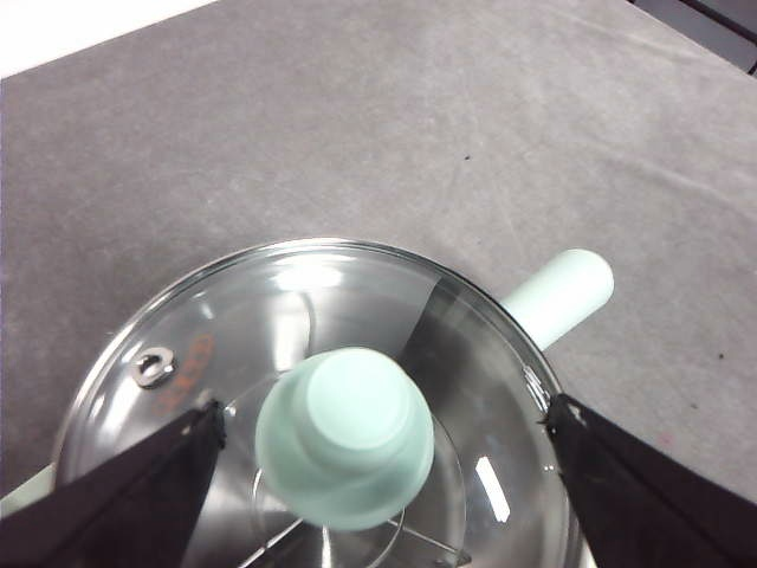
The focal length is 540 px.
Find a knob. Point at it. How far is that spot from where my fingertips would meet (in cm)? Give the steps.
Where the fingertips would meet: pixel (391, 413), depth ≈ 12.3 cm
Knob: pixel (344, 439), depth ≈ 12.9 cm
Ahead = object depth - fingertip depth = 12.9 - 12.3 = 0.6 cm
Right of the fingertips ≈ -1.1 cm
Down from the fingertips ≈ 0.8 cm
Straight-line distance = √(ahead² + right² + down²) = √(0.6² + (-1.1)² + 0.8²) = 1.5 cm
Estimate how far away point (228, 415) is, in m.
0.175
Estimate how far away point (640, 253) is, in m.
0.428
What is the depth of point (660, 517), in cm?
8.0
